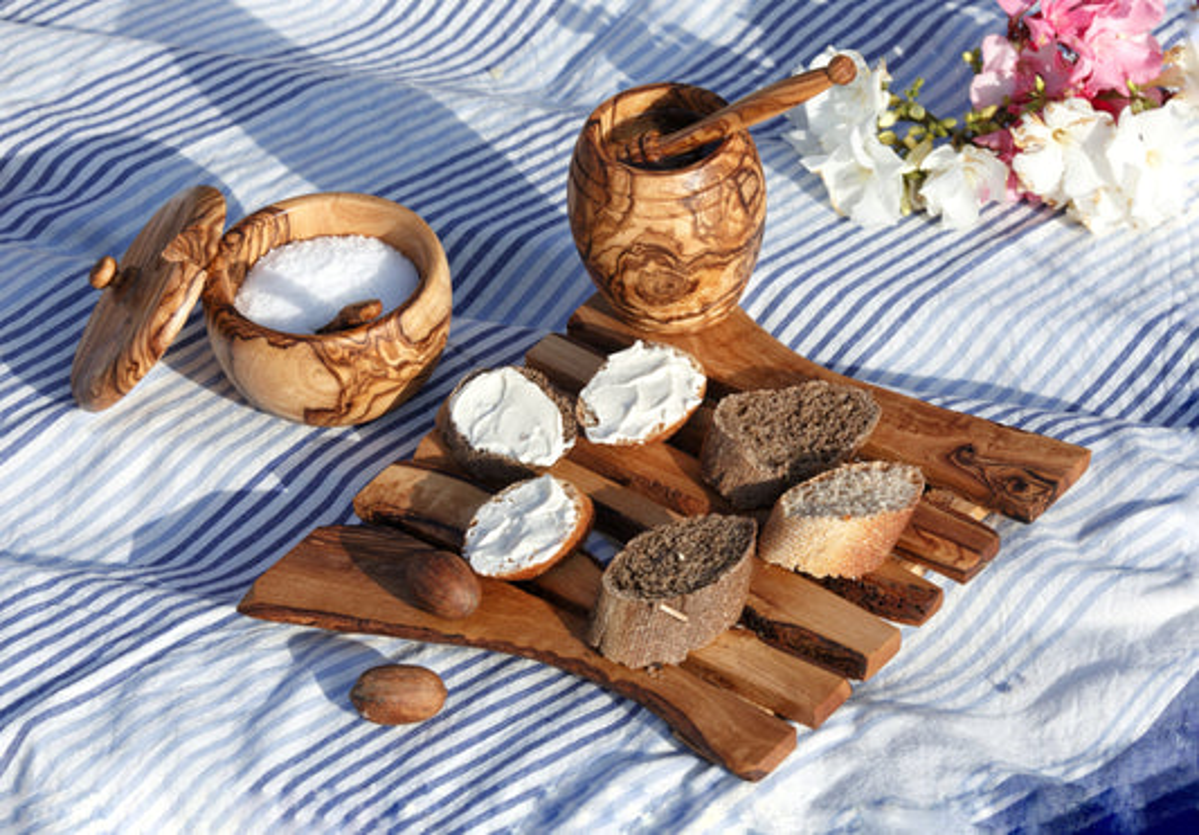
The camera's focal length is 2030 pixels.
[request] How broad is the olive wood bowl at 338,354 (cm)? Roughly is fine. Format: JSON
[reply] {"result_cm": 9}
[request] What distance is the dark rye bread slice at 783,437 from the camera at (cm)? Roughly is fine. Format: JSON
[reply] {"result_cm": 73}
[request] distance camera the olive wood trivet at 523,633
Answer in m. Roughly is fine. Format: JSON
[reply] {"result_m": 0.69}
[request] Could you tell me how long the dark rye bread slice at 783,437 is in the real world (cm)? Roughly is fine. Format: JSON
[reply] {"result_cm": 7}
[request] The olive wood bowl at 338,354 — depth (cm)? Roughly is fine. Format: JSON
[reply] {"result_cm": 74}
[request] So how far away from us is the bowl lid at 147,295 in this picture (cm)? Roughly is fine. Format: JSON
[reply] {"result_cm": 74}
